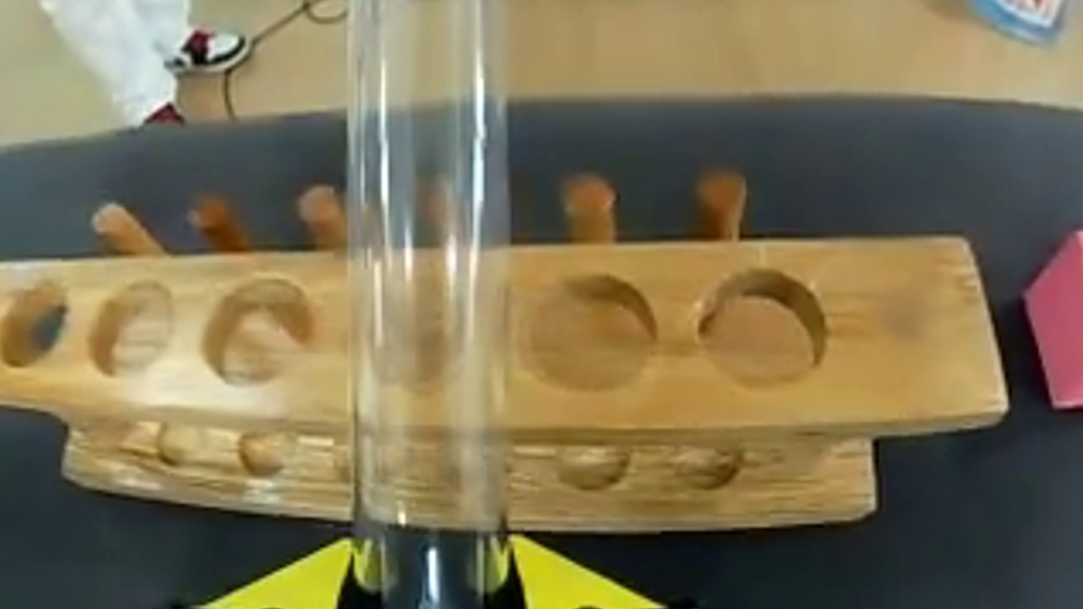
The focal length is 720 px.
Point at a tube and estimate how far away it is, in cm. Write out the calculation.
Location: (424, 62)
Edges: (352, 413), (502, 413)
Size in pixels = 502 - 352 = 150 px
True size ≈ 2.0 cm
Distance from the camera = focal length · true size / size in pixels = 720 · 2.0 / 150 = 9.6 cm
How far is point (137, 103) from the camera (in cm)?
136.5
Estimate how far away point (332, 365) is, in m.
0.124
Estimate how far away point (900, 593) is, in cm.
15.4
